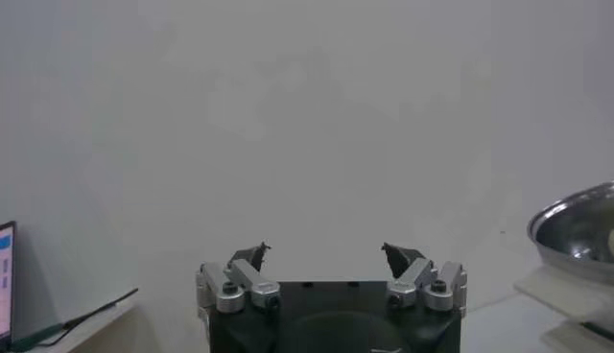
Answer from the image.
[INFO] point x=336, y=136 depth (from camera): 624mm
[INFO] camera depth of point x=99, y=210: 644mm
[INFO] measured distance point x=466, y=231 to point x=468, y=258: 55mm
